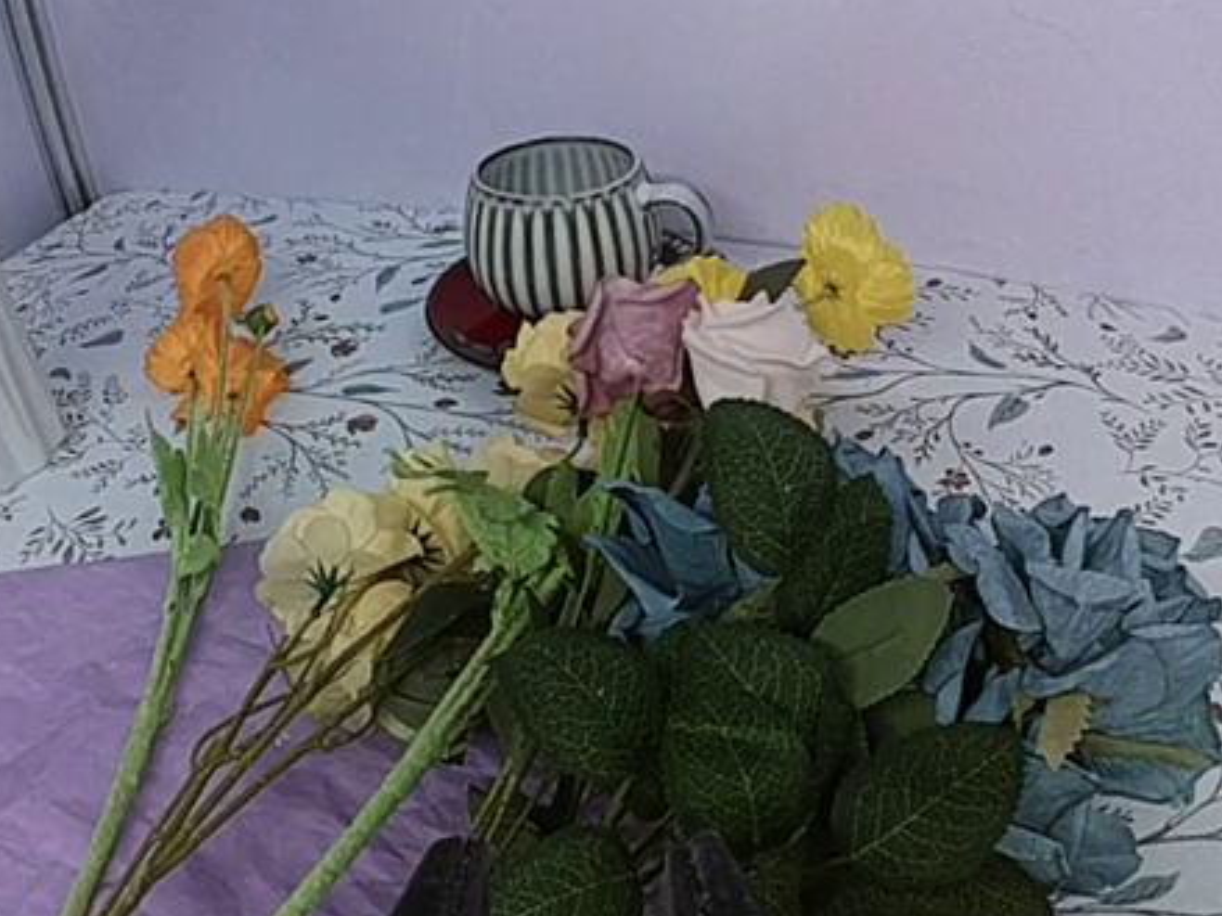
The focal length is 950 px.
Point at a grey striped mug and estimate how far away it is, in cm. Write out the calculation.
Position in the image: (560, 212)
Opposite edges: (468, 253), (677, 183)
Size in pixels = sqrt((677 - 468)^2 + (253 - 183)^2) = 220 px
Real size: about 10.9 cm
Depth = focal length * real size / size in pixels = 950 * 10.9 / 220 = 47.1 cm
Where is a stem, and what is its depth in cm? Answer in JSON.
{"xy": [466, 691], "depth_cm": 26.4}
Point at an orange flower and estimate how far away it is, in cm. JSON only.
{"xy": [218, 254], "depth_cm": 49.9}
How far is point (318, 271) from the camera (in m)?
0.593
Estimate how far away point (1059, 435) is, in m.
0.389
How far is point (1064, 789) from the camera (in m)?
0.188
